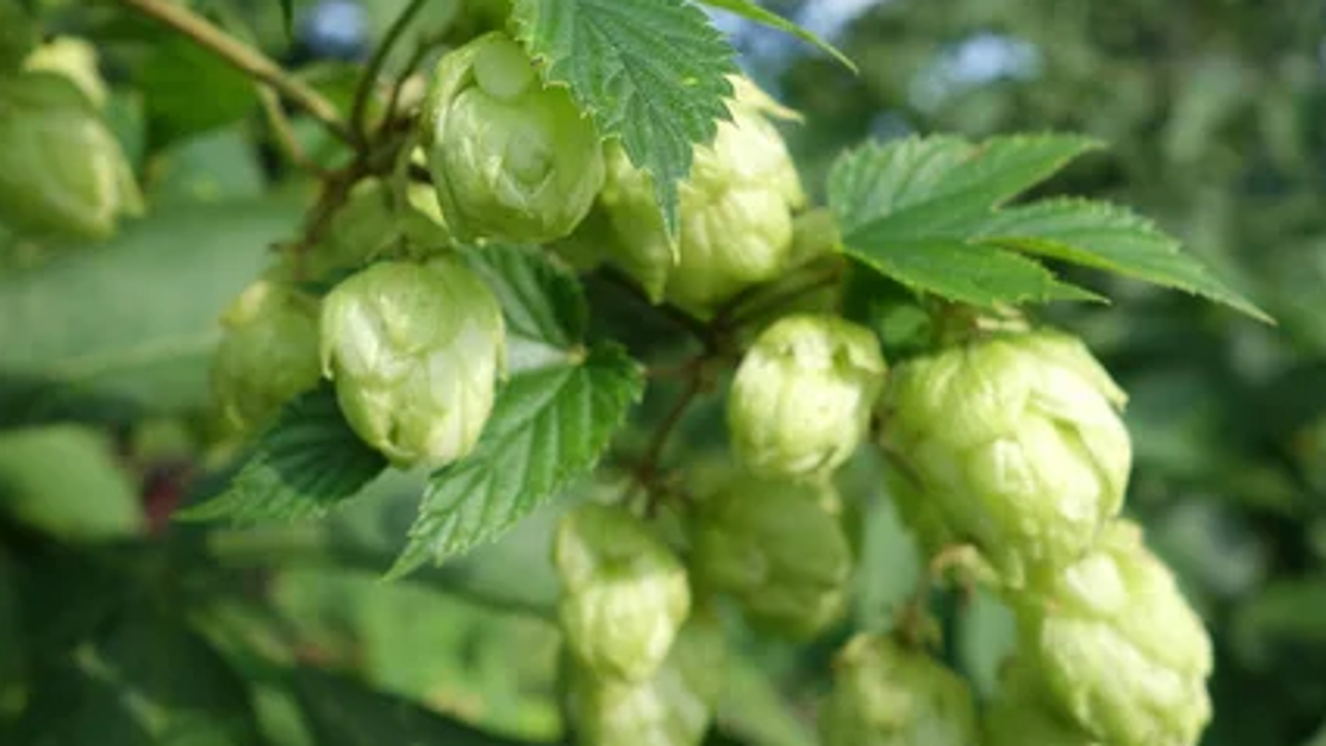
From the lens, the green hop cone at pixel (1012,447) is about 23.3 cm away.
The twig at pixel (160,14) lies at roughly 26.1 cm from the camera.
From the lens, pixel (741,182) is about 23.5 cm away.
